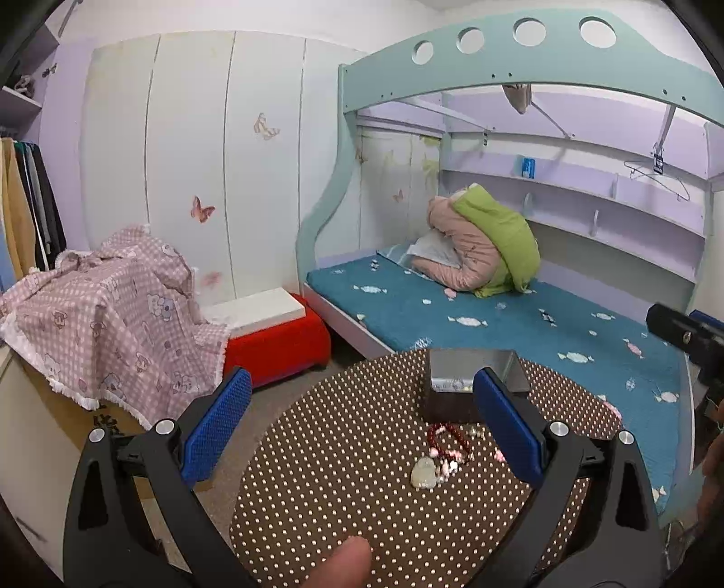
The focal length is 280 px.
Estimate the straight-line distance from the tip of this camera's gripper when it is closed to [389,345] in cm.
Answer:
91.1

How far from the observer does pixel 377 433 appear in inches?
13.05

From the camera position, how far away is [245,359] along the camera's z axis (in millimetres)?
1135

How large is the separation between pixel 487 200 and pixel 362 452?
4.628ft

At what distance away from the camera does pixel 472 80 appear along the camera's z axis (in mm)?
683

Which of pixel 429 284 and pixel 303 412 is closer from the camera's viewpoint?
pixel 303 412

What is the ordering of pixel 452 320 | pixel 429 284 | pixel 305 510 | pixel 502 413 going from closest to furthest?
pixel 502 413
pixel 305 510
pixel 452 320
pixel 429 284

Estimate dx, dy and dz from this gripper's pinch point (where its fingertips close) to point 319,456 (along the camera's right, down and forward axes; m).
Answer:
(-0.053, 0.169, 0.166)

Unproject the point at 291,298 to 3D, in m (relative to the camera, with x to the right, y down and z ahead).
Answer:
(-0.360, 0.038, 1.375)

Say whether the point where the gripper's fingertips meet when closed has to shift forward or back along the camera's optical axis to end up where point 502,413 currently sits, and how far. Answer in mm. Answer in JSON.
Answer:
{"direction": "back", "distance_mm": 51}

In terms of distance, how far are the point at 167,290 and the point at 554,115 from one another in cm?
213.9

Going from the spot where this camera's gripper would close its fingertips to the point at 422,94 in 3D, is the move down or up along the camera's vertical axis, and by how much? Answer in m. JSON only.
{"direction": "up", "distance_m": 0.818}

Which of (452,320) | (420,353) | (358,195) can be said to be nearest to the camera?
(420,353)

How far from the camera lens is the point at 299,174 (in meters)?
1.35

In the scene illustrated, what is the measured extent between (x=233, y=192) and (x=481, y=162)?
158.8 cm

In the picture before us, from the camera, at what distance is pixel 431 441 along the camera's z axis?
31.2cm

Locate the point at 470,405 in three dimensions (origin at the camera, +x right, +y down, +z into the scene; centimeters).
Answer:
(14.1, 14.8, 32.1)

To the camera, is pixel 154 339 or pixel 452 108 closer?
pixel 154 339

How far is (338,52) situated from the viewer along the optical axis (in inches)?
45.49

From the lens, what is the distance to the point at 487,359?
0.39 metres

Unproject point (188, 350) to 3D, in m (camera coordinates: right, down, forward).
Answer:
(-0.652, 0.222, 0.881)

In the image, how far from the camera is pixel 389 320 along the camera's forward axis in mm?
1131

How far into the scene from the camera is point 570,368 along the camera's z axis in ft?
2.56

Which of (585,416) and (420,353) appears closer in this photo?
(585,416)

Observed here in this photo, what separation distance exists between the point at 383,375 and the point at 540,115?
5.853 ft

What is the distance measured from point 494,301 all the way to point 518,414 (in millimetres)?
1360

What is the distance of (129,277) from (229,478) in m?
0.81
